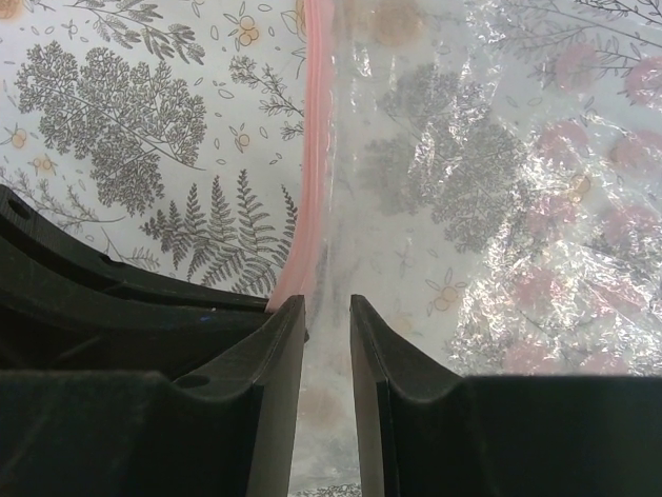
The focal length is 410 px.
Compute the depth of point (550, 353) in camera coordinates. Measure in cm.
About 24.6 cm.
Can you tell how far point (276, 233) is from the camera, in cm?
About 27.3 cm.
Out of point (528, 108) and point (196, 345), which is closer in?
Point (196, 345).
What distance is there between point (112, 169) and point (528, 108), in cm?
About 27.5 cm.
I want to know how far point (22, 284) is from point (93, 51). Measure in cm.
About 25.0 cm.
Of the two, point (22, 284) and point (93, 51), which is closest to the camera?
Point (22, 284).
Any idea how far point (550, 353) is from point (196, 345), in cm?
About 20.8 cm.
